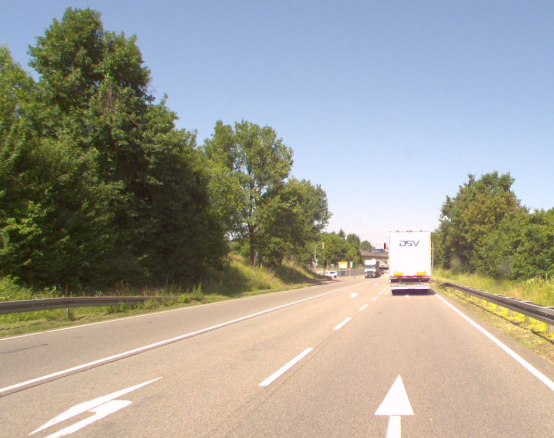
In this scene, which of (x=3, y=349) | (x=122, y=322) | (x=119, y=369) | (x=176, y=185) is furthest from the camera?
(x=176, y=185)

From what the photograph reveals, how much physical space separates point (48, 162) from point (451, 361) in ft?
62.2

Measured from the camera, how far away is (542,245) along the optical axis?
24.4 m

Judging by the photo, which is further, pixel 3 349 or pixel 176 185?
pixel 176 185

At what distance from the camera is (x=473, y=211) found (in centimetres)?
4279

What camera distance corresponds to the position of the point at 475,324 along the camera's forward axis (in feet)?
38.6

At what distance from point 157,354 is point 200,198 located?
921 inches

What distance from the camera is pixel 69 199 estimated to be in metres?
22.3

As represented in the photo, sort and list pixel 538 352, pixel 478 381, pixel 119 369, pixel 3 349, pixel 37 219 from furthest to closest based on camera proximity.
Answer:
pixel 37 219 > pixel 3 349 > pixel 119 369 > pixel 538 352 > pixel 478 381

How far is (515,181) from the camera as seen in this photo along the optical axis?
49.7 meters

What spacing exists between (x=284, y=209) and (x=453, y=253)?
96.2 feet

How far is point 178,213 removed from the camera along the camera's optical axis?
29.0m

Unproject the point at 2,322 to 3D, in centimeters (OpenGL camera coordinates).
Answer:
(-769, -313, -1625)

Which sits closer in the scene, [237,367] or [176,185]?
[237,367]

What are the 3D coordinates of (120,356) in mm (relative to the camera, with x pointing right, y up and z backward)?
(-2705, -2520, -9439)

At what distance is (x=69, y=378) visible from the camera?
302 inches

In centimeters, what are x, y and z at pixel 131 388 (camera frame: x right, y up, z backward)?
(-182, -223, -673)

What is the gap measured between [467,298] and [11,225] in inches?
733

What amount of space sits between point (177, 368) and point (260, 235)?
1698 inches

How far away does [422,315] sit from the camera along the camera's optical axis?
14.6 meters

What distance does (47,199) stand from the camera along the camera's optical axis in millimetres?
21090

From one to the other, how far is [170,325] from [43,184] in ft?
31.7

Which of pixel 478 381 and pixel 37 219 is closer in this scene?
pixel 478 381
